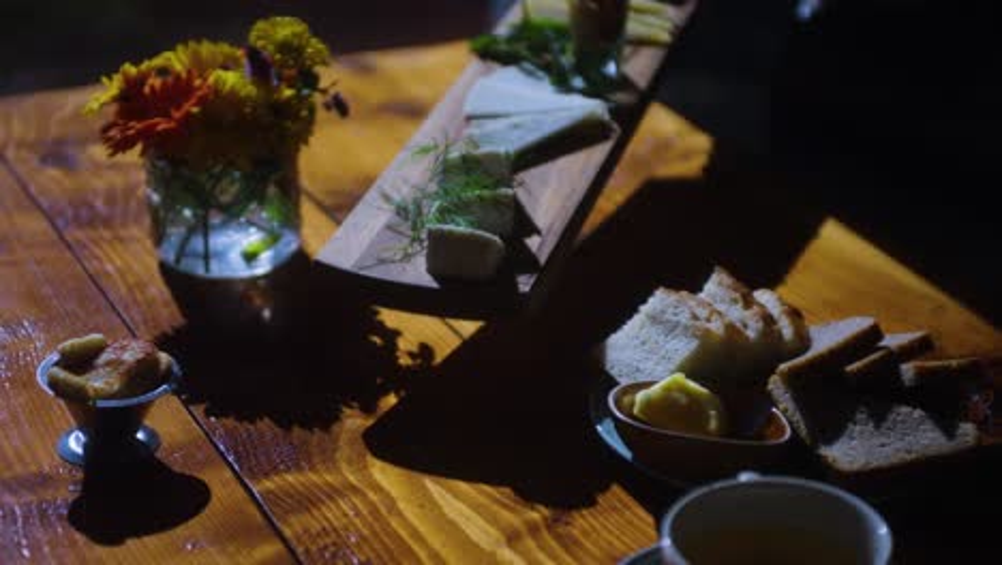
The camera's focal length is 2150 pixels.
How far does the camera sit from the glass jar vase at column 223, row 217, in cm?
~125.0cm

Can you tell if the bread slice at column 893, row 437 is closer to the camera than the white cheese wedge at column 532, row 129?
yes

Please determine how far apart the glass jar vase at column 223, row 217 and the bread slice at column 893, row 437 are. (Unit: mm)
~412mm

